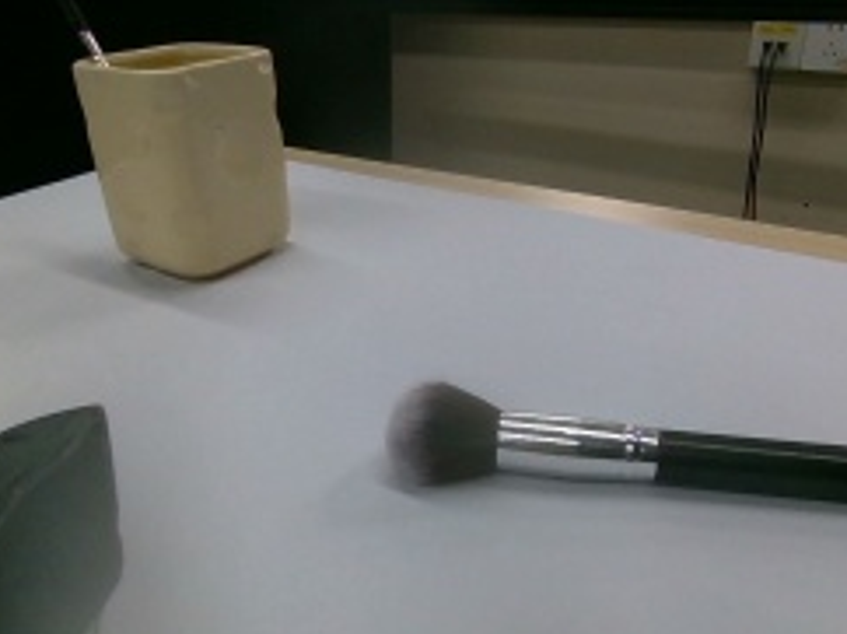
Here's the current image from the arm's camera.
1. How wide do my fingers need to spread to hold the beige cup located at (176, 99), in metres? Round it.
My estimate is 0.10 m.
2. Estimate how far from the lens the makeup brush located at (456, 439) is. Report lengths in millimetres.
It's roughly 242 mm from the lens.
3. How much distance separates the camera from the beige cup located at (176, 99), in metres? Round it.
That's 0.36 m.
